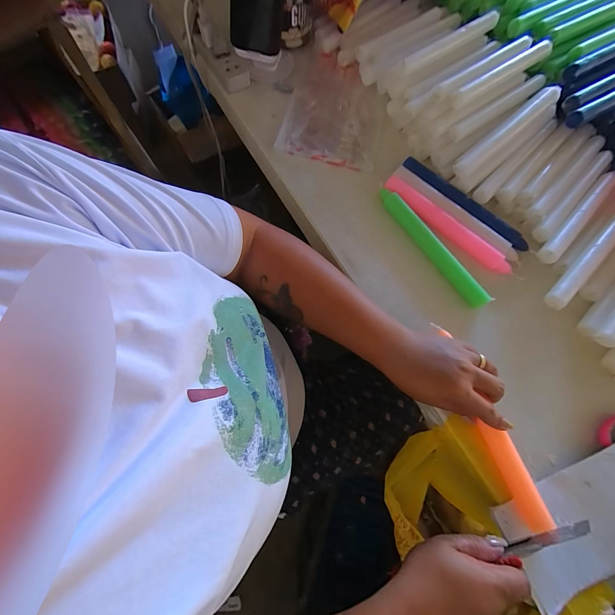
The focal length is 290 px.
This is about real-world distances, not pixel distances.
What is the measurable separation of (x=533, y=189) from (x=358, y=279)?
27.8 centimetres

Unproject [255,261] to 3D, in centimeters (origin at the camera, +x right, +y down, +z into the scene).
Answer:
(-5.6, -5.0, 31.4)

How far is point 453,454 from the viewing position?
0.34 meters

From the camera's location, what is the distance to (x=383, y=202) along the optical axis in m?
0.42

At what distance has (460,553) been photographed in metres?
0.26

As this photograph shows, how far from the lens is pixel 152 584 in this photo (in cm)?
16.0

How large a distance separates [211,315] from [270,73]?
480 millimetres

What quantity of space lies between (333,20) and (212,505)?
0.71 metres

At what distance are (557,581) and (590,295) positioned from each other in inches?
12.68

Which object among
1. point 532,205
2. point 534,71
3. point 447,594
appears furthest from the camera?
point 534,71

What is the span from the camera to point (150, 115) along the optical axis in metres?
1.18

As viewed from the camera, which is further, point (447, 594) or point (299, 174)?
point (299, 174)

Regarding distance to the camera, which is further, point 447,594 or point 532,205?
point 532,205

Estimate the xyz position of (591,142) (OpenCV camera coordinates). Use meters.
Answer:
(0.430, -0.249, 0.439)

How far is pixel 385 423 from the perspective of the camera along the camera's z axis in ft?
1.57

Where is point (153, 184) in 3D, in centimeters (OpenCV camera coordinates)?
(-13.5, -10.8, 25.3)

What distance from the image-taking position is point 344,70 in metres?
0.51

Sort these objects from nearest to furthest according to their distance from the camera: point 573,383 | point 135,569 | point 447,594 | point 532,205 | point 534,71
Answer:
1. point 135,569
2. point 447,594
3. point 573,383
4. point 532,205
5. point 534,71

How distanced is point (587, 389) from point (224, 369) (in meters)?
0.42

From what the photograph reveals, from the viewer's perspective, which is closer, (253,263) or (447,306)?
(253,263)

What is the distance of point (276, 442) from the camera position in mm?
245

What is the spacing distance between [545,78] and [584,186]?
0.19 m

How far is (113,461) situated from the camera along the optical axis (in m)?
0.16
